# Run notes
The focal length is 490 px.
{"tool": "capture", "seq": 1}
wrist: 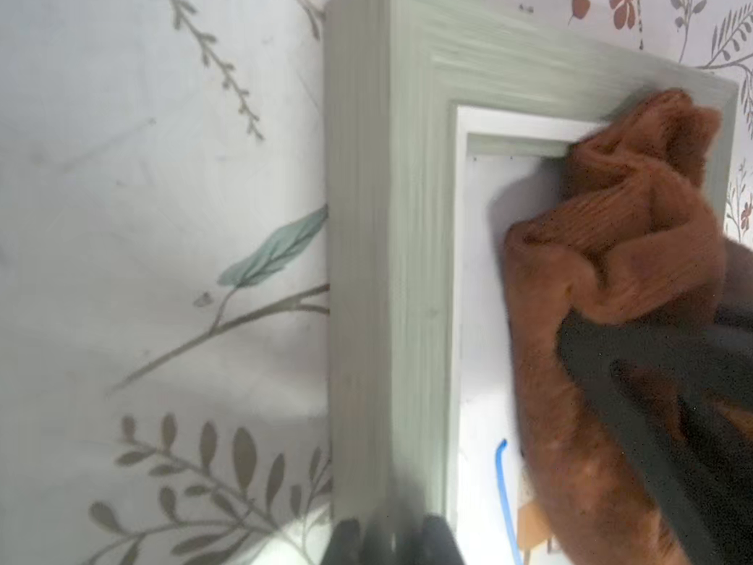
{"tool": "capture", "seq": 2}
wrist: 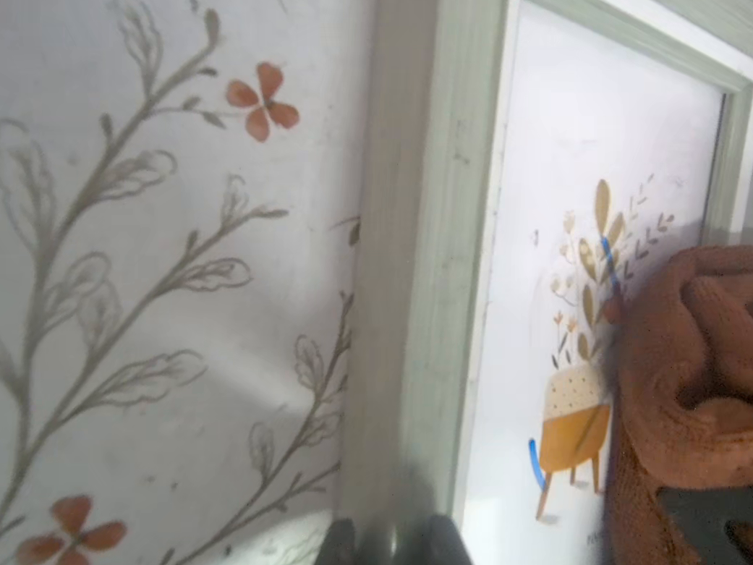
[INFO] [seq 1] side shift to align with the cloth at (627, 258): right by 5.0 cm
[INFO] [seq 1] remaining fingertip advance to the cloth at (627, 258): 3.6 cm
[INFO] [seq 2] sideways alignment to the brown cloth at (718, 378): right by 8.3 cm
